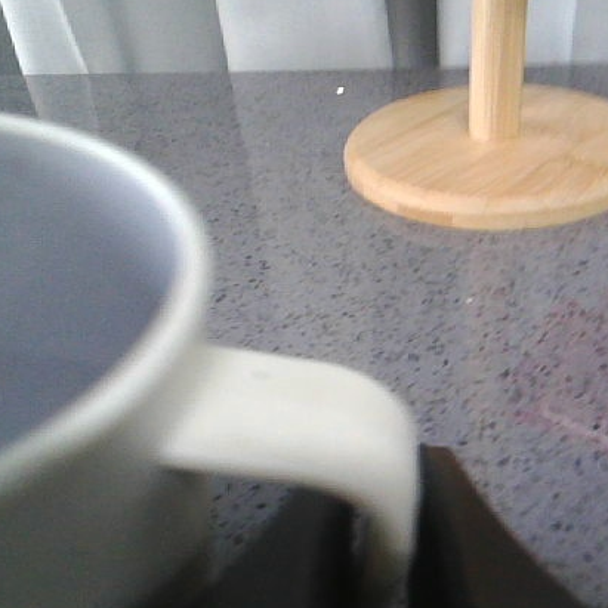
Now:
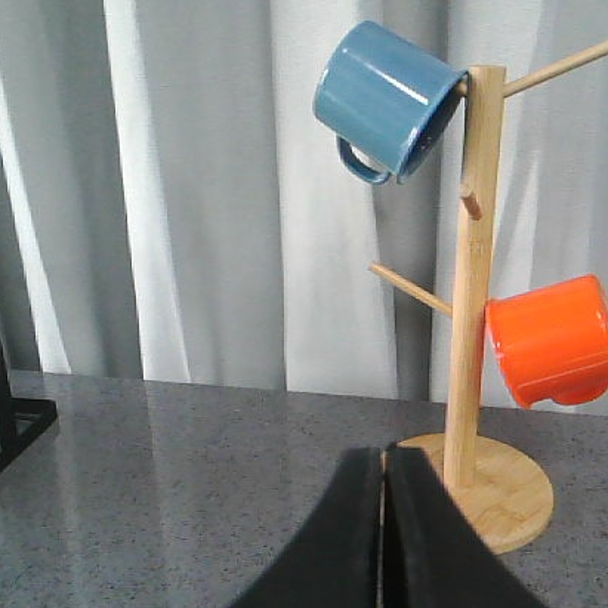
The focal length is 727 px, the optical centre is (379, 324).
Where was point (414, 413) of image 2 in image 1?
[419, 80]
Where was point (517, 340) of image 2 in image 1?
out of view
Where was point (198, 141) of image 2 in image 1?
out of view
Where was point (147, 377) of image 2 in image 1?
[24, 73]
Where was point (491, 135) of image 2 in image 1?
out of view
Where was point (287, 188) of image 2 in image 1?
out of view
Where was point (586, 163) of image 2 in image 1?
out of view
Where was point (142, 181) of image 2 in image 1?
out of view
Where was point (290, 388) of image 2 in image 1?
[233, 69]
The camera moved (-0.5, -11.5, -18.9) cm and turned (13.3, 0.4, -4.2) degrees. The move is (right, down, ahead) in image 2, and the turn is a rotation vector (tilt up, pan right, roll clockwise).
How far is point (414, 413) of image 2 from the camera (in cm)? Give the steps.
In image 1: (419, 80)
Lens distortion: small
Without the rotation = (419, 80) rotated by (-13.3, -0.4, 4.2) degrees = (423, 260)
Disparity in y = 260 − 413 = -153 px
Pixels from centre = 260 − 324 = -64 px
Depth = (focal length × move down − pixels from centre × move ahead) / disparity = (727 × (-11.5) − (-64) × (-18.9)) / (-153) = (-8360.5 − 1209.6) / (-153) = -9570.1 / (-153) = 62.5 cm
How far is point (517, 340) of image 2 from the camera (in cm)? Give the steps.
In image 1: out of view, so can't triangulate
Depth by eye ≈ 44.2 cm
